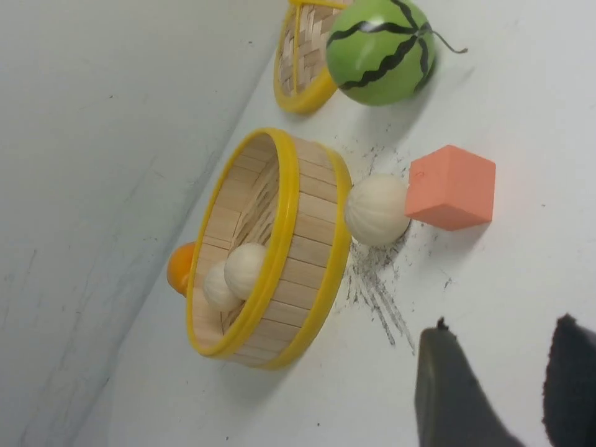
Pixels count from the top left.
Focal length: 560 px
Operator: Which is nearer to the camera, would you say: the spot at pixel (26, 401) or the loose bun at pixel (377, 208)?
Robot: The loose bun at pixel (377, 208).
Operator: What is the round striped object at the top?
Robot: A watermelon, probably a toy
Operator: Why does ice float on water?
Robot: Ice floats because it is less dense than liquid water.
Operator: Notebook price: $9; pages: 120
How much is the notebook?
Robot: $9
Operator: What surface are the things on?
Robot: They are on a plain white surface.
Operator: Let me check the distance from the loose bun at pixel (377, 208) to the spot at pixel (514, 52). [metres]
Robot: 0.122 metres.
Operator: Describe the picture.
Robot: A tilted view shows a round wooden steamer basket with yellow rims holding pale buns, with another bun, an orange block and a striped green watermelon nearby on a white surface.
